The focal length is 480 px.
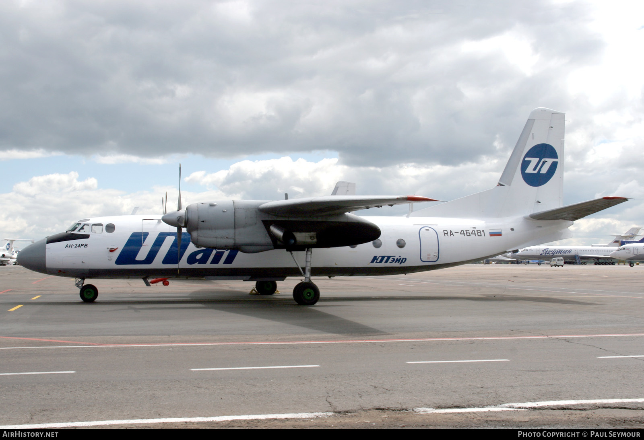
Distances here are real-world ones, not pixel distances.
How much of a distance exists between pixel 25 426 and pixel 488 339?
8.44 metres

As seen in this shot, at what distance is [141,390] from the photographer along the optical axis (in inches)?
238

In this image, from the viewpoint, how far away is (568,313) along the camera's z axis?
49.2ft

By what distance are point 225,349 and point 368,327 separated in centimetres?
417

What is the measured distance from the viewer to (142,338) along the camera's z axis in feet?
33.5

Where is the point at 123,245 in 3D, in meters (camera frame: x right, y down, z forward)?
(-7.37, 0.95, 17.75)

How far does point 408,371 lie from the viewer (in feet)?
23.7

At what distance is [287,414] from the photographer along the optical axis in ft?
16.8

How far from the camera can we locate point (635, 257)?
7475 centimetres

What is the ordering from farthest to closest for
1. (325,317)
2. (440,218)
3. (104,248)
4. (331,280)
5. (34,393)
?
(331,280) → (440,218) → (104,248) → (325,317) → (34,393)

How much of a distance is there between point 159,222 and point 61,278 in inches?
1196

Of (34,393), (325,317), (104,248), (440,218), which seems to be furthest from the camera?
(440,218)

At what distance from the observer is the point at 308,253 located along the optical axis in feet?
56.5

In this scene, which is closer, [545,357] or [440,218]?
[545,357]

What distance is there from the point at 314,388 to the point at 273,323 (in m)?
6.42

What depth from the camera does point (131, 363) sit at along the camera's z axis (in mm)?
7703

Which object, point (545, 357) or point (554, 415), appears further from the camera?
point (545, 357)

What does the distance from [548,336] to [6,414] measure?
10.1 m

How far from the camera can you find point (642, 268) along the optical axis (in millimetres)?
76125

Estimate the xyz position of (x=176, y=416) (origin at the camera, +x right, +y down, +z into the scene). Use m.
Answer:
(-1.54, 2.07, 5.03)

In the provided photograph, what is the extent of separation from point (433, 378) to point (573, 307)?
12388 mm

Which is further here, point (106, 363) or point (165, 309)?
point (165, 309)

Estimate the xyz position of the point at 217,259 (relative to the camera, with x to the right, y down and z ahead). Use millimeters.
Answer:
(-3972, 1493, 18156)
